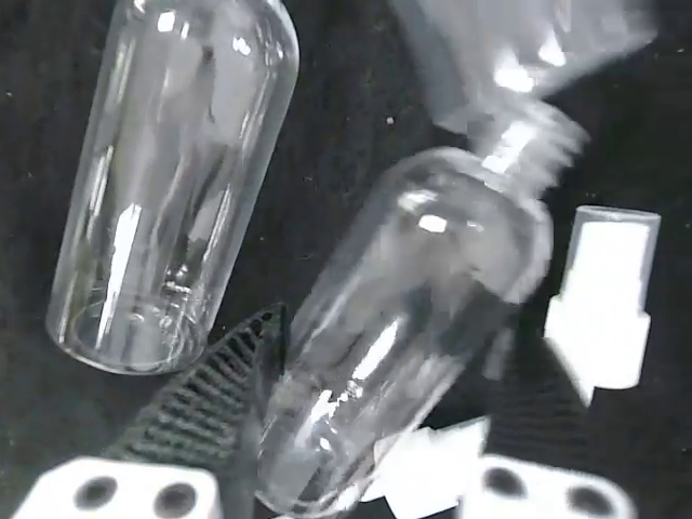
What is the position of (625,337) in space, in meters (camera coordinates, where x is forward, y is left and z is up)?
(0.116, -0.067, -0.020)

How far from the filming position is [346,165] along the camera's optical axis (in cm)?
13.1

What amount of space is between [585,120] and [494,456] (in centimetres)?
8.2

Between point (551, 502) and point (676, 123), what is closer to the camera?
point (551, 502)

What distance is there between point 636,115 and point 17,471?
0.792ft

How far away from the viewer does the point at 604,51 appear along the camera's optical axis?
112 millimetres

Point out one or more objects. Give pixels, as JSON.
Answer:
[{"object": "bare bottle", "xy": [411, 314]}]

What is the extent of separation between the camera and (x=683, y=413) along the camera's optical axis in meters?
0.133

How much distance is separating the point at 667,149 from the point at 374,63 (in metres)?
0.073

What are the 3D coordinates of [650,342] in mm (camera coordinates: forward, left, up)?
(130, -82, -23)

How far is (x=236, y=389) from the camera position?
9.9 centimetres

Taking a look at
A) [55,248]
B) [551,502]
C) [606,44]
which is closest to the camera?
[551,502]

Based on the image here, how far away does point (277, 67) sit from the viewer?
0.405 feet

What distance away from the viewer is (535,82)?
0.116 metres

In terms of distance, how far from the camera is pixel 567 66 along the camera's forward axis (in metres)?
0.114

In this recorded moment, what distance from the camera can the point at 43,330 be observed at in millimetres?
170

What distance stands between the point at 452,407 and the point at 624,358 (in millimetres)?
48

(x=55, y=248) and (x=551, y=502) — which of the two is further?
(x=55, y=248)
